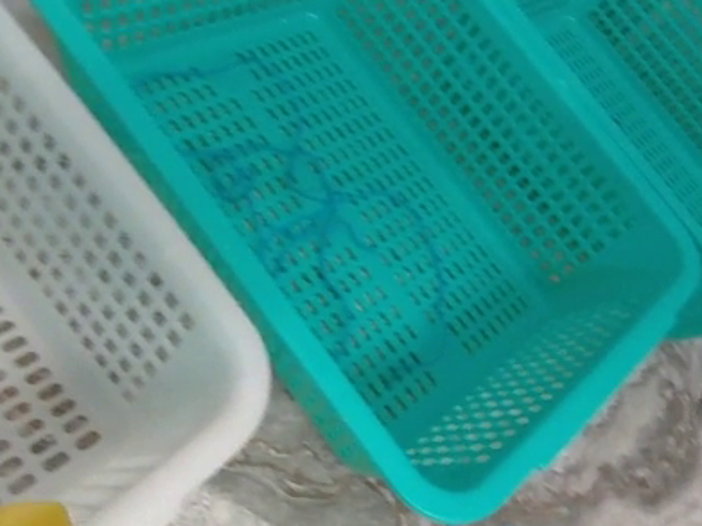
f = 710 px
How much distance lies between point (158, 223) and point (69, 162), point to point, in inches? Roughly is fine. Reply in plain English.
Going straight from point (158, 223) to point (69, 162) covers 2 inches.

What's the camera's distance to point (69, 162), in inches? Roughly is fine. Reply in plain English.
The distance between the camera and point (69, 162) comes out to 12 inches.

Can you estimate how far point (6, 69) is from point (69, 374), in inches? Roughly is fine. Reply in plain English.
The real-world distance between point (69, 374) and point (6, 69) is approximately 5 inches.

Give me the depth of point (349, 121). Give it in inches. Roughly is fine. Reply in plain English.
Measured from the camera, point (349, 121) is 19 inches away.

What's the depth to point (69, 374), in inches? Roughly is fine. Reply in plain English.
The distance between the lens and point (69, 374) is 13 inches.

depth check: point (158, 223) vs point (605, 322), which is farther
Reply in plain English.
Looking at point (158, 223) and point (605, 322), the one further back is point (605, 322).

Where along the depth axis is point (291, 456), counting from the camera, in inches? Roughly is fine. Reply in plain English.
The camera sees point (291, 456) at a depth of 15 inches.

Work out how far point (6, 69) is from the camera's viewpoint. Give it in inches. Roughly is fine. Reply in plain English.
Measured from the camera, point (6, 69) is 12 inches away.

